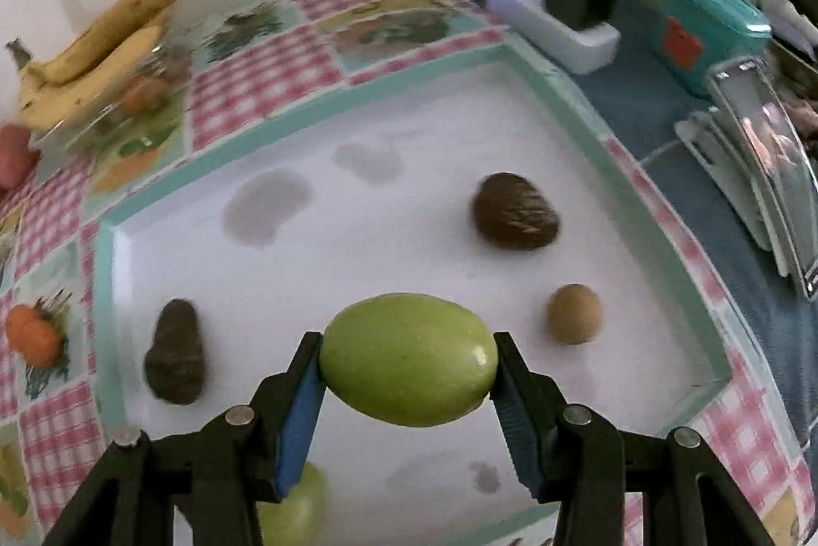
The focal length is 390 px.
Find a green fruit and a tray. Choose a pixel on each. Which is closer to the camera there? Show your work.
Green fruit: pixel (414, 360), depth ~ 9.2 cm
Tray: pixel (336, 203), depth ~ 21.1 cm
Comparison: 9.2 < 21.1
Closer to the camera: green fruit
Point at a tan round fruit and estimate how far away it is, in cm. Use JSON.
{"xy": [576, 314], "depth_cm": 15.0}
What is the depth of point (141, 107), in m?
0.280
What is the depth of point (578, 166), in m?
0.200
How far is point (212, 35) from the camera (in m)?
0.335
